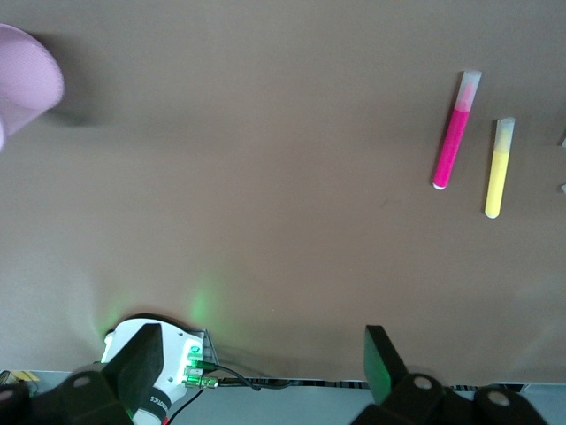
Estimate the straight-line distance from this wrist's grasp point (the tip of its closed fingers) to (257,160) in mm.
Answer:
264

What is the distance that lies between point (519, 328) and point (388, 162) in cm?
44.1

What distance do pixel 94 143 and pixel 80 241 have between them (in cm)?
17.9

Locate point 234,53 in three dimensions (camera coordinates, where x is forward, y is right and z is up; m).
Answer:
(0.319, -0.047, 0.152)

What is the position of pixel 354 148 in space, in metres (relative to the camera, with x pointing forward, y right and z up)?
(0.380, 0.076, 0.075)

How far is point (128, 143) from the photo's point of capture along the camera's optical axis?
1.266ft

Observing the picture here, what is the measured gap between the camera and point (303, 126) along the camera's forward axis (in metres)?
0.365

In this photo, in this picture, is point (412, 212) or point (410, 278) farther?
point (410, 278)

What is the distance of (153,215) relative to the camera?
45.6cm

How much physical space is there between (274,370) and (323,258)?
37.3 cm

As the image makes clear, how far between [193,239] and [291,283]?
6.58 inches

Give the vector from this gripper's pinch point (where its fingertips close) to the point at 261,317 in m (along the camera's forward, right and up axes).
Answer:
(0.440, -0.032, -0.116)

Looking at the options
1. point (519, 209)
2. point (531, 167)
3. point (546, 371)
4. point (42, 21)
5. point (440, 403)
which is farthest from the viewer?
point (546, 371)

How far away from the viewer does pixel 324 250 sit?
48.6 centimetres

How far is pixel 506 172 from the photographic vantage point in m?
0.386

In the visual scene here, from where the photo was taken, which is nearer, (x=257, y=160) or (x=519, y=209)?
(x=257, y=160)

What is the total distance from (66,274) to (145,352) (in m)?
0.510

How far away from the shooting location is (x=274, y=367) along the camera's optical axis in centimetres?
72.9

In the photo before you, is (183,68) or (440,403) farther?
(183,68)

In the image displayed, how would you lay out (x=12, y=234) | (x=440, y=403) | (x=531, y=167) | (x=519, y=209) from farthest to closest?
1. (x=12, y=234)
2. (x=519, y=209)
3. (x=531, y=167)
4. (x=440, y=403)

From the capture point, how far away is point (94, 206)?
449mm

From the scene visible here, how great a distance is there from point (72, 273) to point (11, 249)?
3.46 inches

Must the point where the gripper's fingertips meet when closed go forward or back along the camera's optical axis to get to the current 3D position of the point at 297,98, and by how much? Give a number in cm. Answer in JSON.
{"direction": "forward", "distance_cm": 18.1}

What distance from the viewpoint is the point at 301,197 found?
428mm

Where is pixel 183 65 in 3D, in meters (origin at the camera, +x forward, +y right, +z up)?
(0.328, -0.098, 0.145)

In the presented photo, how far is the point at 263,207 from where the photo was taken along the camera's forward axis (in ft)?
1.442

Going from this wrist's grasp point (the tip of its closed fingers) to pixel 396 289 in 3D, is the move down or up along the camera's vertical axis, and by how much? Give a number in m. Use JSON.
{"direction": "down", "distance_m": 0.054}
